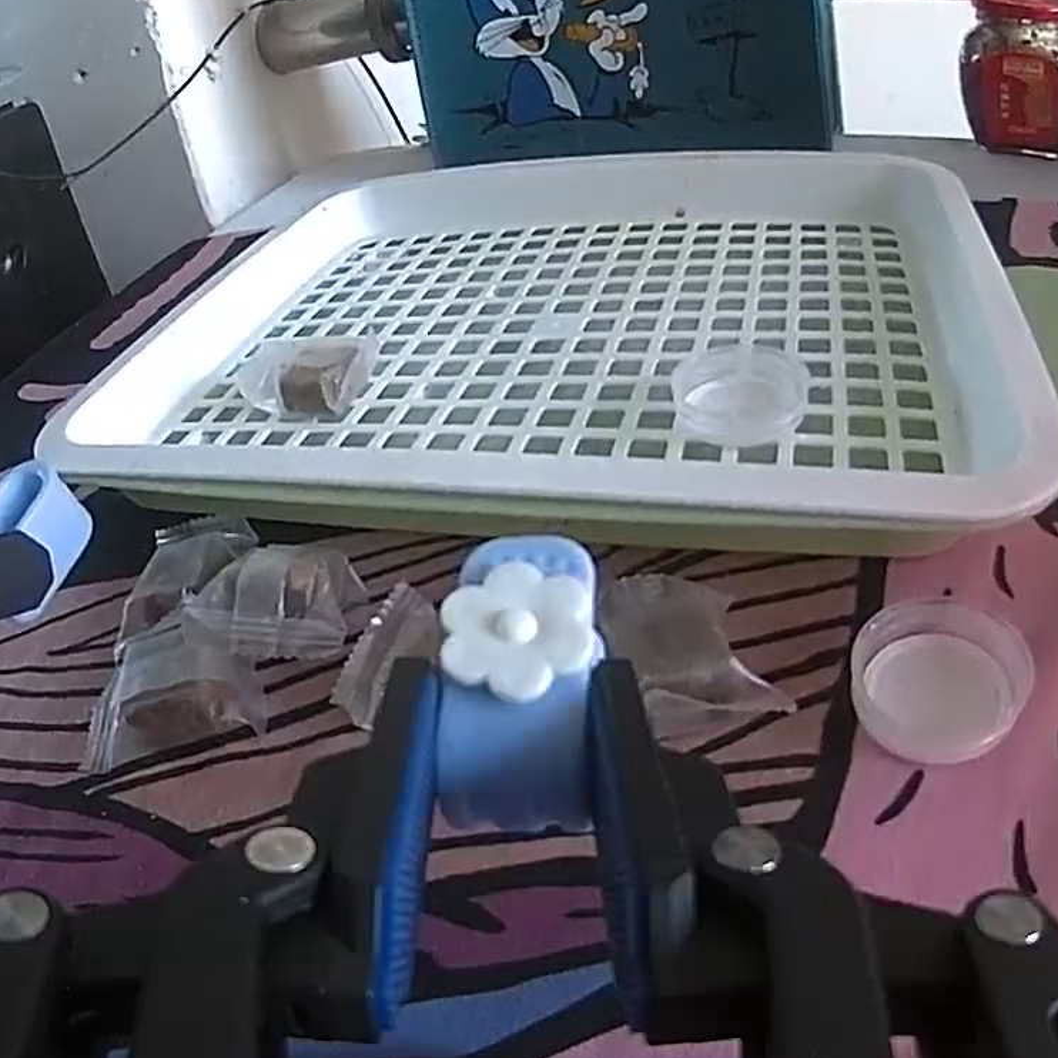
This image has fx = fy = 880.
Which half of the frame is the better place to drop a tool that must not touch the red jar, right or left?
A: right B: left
B
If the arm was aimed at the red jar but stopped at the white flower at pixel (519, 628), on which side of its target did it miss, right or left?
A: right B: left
B
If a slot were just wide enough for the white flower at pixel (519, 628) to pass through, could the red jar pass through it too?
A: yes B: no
B
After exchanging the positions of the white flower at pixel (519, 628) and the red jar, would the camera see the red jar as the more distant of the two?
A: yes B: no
B
